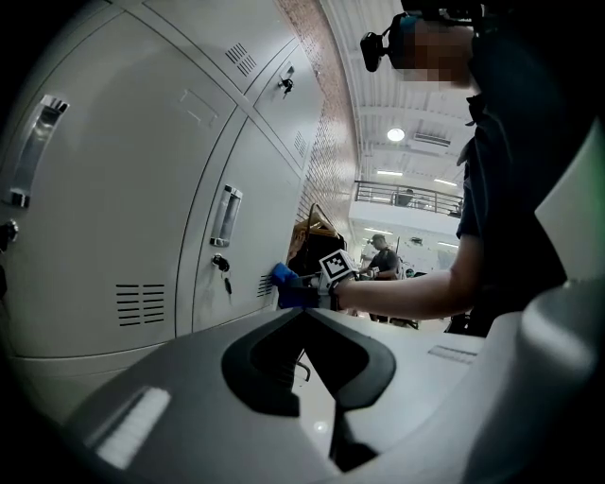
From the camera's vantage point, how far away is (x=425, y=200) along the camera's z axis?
4094 millimetres

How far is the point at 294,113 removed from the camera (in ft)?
1.131

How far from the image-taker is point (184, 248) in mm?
174

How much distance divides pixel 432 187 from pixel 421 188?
2.191ft

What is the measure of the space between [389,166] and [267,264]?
621.0 cm

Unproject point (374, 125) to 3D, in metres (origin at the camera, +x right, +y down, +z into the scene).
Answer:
(2.231, -3.603, 3.445)

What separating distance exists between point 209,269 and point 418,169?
6.580 m

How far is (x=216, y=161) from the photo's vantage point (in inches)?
7.51

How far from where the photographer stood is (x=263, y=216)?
1.065 ft

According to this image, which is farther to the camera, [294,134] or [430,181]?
[430,181]

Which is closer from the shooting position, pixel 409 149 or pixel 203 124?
pixel 203 124

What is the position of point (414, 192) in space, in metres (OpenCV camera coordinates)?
(4.234, -1.845, 4.470)

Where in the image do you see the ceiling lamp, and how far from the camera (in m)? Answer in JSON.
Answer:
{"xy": [396, 135], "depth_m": 3.460}

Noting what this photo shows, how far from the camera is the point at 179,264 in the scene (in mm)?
169

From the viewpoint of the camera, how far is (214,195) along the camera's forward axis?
204 millimetres

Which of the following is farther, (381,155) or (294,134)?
(381,155)

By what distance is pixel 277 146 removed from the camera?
1.025 ft

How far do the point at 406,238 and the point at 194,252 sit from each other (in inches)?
229.41
